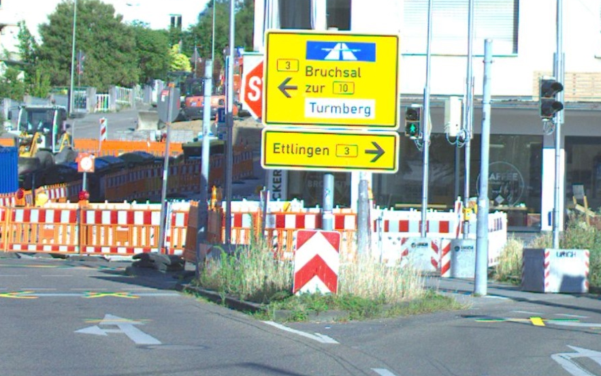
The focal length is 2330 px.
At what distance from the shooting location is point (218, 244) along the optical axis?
37.6m

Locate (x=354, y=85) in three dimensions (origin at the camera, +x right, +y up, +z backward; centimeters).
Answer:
(67, 127, -2914)

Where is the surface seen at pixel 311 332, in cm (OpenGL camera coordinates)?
(12, -148, -2417)

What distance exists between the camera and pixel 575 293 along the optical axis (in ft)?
105

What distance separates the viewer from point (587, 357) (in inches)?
830

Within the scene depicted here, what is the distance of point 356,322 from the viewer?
26290 mm

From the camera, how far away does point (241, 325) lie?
2541 centimetres

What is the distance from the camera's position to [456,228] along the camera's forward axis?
45.5m

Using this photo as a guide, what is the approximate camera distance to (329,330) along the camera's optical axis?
2473cm

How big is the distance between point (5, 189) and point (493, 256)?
78.6ft

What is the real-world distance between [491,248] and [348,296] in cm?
1026

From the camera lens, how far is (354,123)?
29127 mm

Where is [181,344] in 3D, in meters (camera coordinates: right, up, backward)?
(-1.13, -1.48, -22.29)

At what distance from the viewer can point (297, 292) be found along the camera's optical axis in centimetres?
2717
